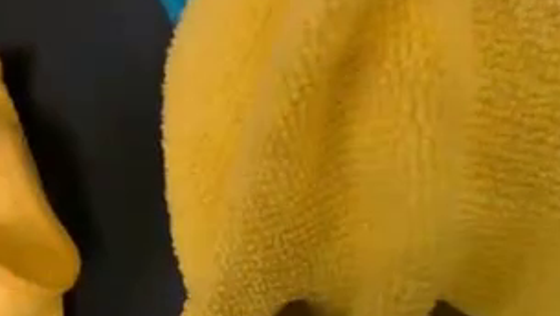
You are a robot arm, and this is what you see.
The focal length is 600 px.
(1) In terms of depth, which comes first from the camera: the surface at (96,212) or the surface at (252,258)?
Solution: Going with the surface at (252,258).
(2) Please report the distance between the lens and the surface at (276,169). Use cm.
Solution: The depth is 9.6 centimetres.
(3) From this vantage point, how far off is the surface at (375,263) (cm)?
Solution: Looks like 9.8 centimetres.
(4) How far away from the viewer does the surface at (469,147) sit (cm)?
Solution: Somewhere near 9.8 centimetres.
